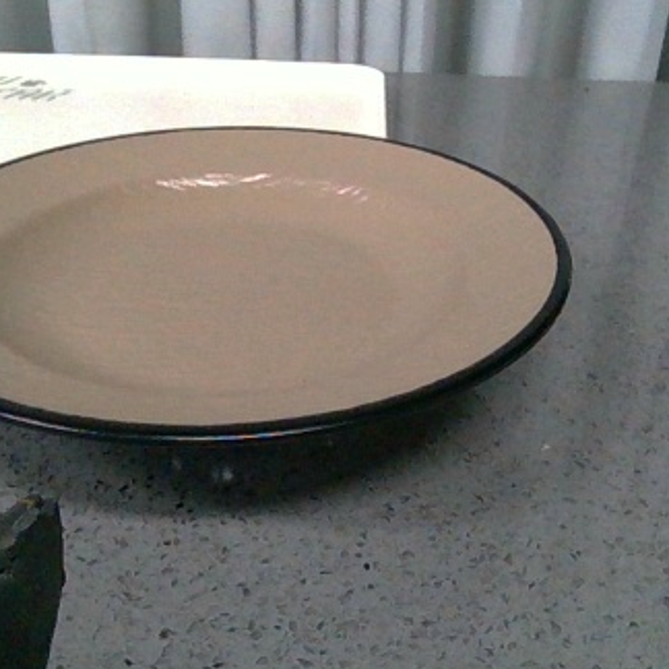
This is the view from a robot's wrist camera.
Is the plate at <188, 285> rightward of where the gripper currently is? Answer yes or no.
no

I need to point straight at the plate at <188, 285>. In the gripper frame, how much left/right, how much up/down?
54 millimeters left, 68 millimeters down

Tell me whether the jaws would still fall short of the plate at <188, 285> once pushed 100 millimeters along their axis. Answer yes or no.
yes

